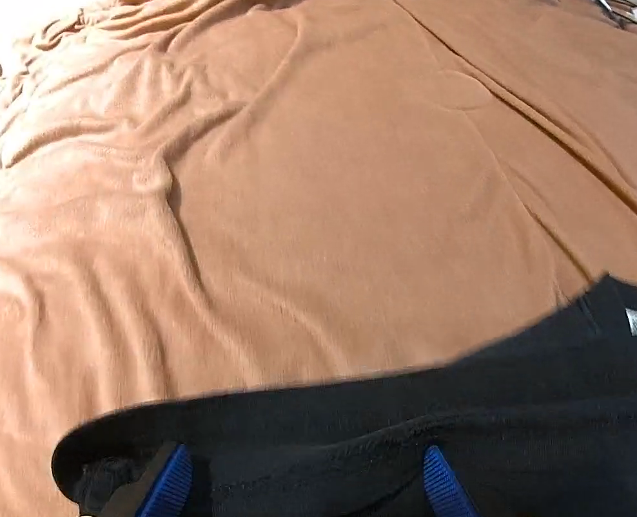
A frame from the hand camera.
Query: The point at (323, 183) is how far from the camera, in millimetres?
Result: 182 millimetres
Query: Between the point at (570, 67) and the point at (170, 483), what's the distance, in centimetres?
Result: 35.8 centimetres
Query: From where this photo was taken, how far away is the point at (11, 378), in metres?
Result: 0.133 metres
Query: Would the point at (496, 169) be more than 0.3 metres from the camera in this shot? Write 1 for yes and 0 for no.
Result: 0
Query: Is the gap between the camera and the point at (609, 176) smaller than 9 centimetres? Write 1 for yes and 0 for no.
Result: 0
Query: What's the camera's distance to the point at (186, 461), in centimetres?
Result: 9.6 centimetres
